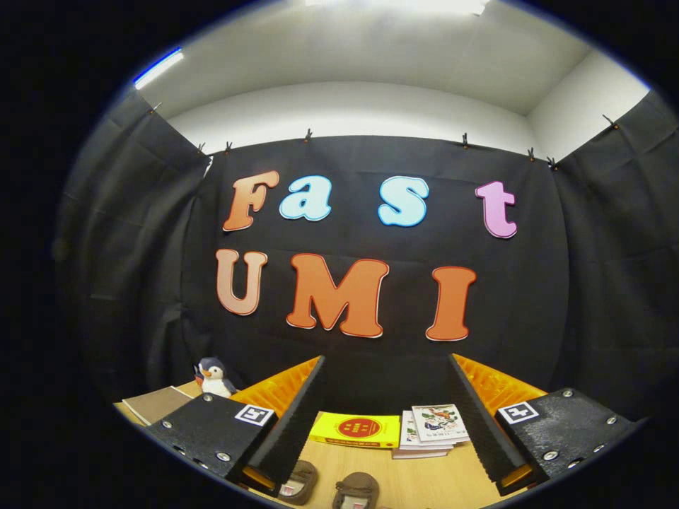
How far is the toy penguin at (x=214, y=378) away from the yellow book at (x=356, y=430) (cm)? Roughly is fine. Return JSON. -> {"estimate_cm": 52}
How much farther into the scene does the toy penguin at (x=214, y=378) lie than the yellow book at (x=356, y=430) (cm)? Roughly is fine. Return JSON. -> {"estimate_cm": 13}
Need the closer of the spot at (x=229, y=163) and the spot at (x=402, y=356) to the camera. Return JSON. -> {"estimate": "spot at (x=402, y=356)"}
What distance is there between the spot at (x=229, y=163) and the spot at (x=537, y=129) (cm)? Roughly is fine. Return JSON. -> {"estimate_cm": 223}
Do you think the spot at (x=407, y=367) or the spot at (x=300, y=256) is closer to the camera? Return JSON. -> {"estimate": "spot at (x=407, y=367)"}
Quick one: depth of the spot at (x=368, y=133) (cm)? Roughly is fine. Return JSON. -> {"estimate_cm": 124}
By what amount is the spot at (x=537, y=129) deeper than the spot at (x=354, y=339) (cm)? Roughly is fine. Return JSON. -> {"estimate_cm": 27}
